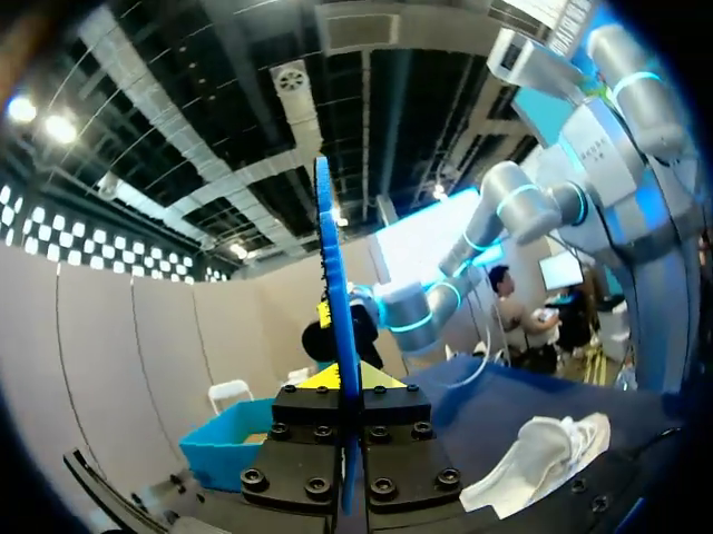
Would point column 224, row 164 be more than 2.1 meters from the camera in this shot? Format: JSON
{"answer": true}
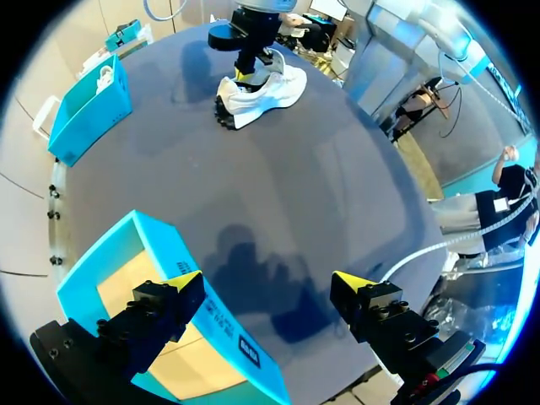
Would point column 288, row 218 be more than 0.72 meters from the camera in this shot? Format: JSON
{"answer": false}
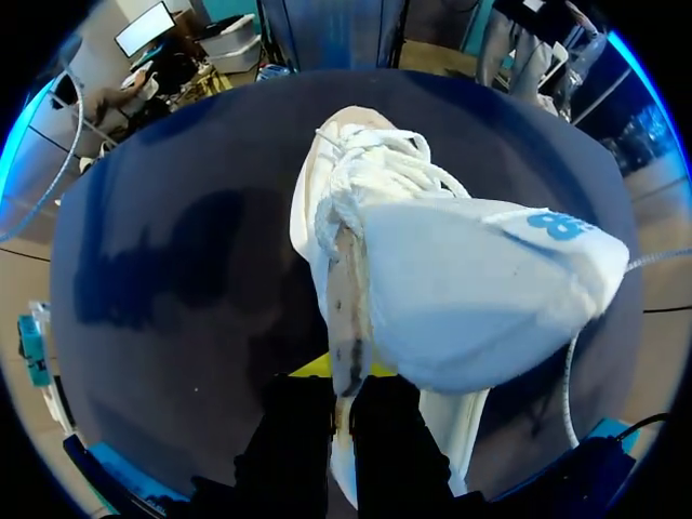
Would point column 239, row 129 be more than 0.1 meters from the camera in this shot? Format: JSON
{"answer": true}
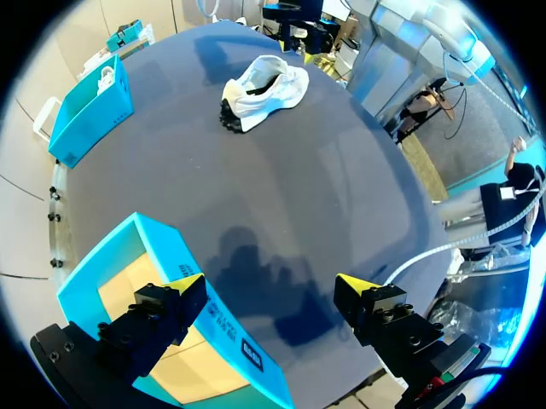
Would point column 235, row 240 be more than 0.1 meters from the camera in this shot? Format: JSON
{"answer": true}
